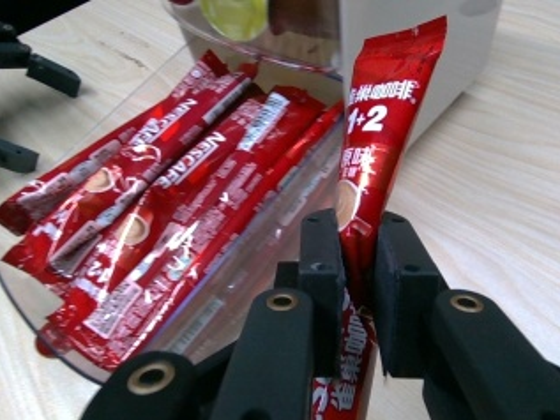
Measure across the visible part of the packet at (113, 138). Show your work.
True span: about 13.9 cm
Edge pixels: (4, 225), (216, 57)
Apparent span = sqrt((216 - 4)^2 + (225 - 57)^2) = 270 px
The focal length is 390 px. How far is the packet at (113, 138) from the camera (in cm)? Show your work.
Depth = focal length * true span / apparent span = 390 * 13.9 / 270 = 20.1 cm
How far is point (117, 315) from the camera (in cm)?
15.5
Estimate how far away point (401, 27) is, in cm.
16.4
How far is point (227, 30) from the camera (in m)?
0.18
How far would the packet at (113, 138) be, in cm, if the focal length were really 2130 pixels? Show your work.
Depth = focal length * true span / apparent span = 2130 * 13.9 / 270 = 109.7 cm
